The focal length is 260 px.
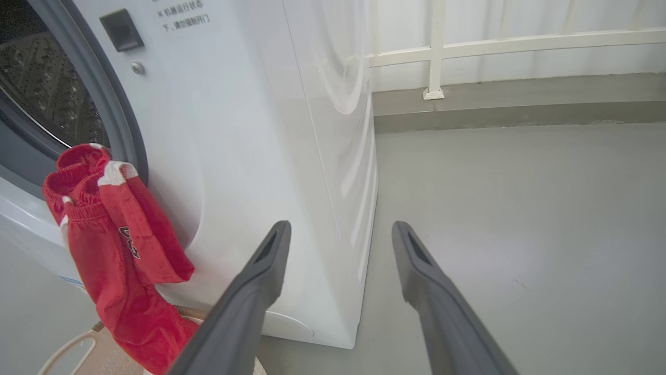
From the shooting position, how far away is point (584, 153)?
695 mm

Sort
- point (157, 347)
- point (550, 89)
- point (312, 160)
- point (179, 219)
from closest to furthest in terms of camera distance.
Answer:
point (312, 160)
point (179, 219)
point (157, 347)
point (550, 89)

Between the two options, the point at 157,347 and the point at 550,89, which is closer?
the point at 157,347

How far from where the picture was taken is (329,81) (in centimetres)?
26.1

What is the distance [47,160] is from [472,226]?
2.570 ft

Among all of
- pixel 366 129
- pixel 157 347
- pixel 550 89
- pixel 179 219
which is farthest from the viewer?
pixel 550 89

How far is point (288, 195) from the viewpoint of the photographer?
0.197m

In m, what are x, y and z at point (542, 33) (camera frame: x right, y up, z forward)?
(0.725, 0.529, 0.826)

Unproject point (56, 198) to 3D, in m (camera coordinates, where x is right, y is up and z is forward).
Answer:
(-0.303, -0.011, 0.267)

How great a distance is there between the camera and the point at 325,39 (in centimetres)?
24.9

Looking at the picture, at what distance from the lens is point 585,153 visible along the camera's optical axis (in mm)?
691

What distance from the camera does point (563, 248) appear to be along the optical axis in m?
0.491

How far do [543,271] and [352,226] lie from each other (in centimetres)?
39.2

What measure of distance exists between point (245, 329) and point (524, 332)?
1.668 feet

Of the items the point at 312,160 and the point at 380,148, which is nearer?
the point at 312,160

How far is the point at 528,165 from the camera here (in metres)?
0.701

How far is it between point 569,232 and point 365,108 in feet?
1.647

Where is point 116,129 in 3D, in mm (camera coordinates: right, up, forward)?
(-185, 50, 214)

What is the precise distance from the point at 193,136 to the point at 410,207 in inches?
22.80

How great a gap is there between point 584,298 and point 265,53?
60.3 cm

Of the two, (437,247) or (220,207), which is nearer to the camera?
(220,207)

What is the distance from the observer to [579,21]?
2.560 feet

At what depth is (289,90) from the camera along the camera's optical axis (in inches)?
6.86
